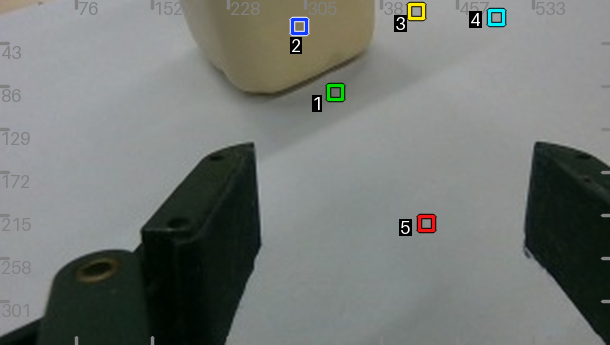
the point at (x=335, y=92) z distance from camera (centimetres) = 23.2
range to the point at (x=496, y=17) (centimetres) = 26.1
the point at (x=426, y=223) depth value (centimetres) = 17.4
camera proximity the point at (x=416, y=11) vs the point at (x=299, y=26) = point at (x=299, y=26)
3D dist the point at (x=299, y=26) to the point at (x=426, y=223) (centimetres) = 10.2
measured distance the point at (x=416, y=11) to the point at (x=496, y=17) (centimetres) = 4.9
